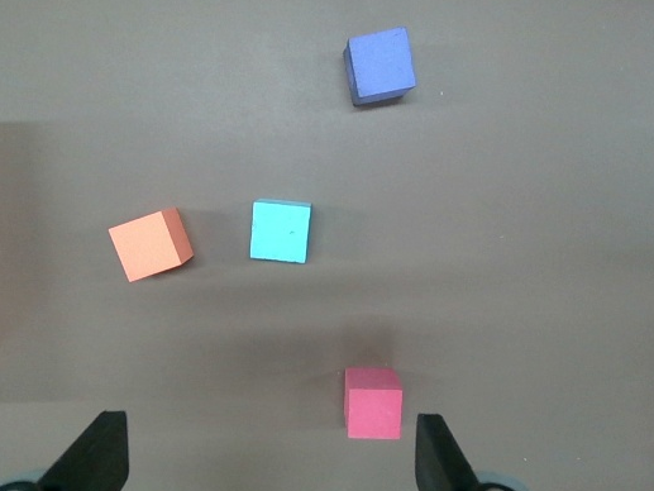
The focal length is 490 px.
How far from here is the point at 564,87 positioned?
1.822 feet

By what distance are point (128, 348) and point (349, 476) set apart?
31.8 centimetres

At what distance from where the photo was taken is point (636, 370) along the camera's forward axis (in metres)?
0.614

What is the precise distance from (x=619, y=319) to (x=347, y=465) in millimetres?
376

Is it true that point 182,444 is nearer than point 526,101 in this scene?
No

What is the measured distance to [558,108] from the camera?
559 mm

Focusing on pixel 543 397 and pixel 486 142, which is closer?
pixel 486 142

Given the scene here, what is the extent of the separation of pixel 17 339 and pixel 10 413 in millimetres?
97

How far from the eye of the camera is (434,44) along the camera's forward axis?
541mm

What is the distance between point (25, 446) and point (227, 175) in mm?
425

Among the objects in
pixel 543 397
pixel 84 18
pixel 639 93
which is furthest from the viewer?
pixel 543 397

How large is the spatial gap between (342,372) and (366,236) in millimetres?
170

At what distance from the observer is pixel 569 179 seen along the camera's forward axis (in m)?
0.572

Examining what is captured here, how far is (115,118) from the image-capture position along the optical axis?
53.7cm

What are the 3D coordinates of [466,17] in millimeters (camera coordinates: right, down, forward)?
(152, -250, 538)

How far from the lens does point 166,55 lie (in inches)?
20.82

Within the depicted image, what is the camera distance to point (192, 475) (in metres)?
0.612

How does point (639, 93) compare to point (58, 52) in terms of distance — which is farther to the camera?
point (639, 93)

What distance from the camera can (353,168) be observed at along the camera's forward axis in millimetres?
559

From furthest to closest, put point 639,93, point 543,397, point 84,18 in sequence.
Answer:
1. point 543,397
2. point 639,93
3. point 84,18

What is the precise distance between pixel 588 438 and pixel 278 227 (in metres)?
0.473

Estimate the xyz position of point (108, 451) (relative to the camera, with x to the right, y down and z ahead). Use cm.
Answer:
(-6.1, 5.7, 13.4)

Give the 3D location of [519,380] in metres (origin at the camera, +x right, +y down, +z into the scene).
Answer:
(0.235, 0.165, 0.610)
